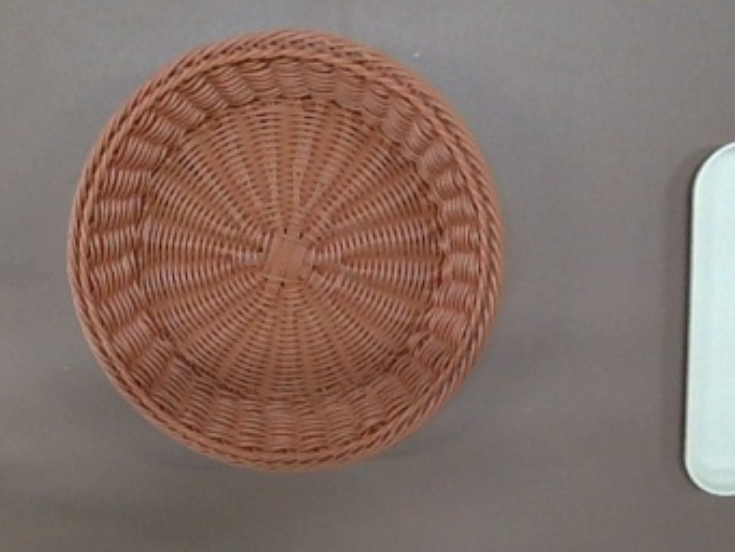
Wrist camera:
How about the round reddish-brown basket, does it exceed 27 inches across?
No.
